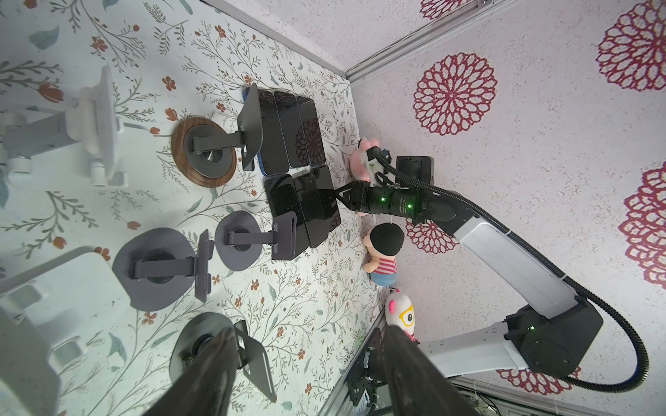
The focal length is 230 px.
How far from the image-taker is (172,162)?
29.7 cm

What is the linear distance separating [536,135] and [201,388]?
83.1 cm

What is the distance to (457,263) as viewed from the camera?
2.449 feet

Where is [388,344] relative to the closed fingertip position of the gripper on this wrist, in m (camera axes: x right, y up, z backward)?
(0.030, 0.001, 0.005)

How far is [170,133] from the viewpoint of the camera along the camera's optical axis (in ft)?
0.985

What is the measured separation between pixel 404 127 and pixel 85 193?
0.785m

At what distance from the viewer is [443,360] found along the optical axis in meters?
0.481

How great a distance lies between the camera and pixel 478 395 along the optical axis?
74.2cm

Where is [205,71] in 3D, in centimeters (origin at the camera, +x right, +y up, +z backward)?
(-16.3, 19.0, -35.2)

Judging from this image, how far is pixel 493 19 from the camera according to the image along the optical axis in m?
0.602

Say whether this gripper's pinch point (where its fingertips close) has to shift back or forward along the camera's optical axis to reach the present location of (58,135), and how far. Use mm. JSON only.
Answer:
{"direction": "forward", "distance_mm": 75}

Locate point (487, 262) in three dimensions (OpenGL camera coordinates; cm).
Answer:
(30.8, -9.3, -41.0)

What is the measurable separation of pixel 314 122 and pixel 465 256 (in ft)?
1.992

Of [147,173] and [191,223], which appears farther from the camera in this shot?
[191,223]

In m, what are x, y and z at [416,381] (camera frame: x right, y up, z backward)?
(0.030, -0.047, -0.067)

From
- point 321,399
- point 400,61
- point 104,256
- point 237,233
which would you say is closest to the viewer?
point 104,256

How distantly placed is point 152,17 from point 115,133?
0.242 m

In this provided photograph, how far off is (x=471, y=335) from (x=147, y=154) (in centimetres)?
62.3

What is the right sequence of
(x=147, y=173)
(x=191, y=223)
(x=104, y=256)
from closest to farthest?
(x=104, y=256) → (x=147, y=173) → (x=191, y=223)

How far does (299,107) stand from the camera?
0.515 metres

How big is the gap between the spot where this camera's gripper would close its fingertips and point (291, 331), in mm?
367

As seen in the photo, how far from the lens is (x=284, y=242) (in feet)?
1.018

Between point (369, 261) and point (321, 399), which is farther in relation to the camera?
point (369, 261)

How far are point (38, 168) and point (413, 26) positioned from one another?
2.691ft

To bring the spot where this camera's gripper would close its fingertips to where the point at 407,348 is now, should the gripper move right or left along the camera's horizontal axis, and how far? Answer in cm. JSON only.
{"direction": "right", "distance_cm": 3.2}

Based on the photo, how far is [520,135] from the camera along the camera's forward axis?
0.612 metres
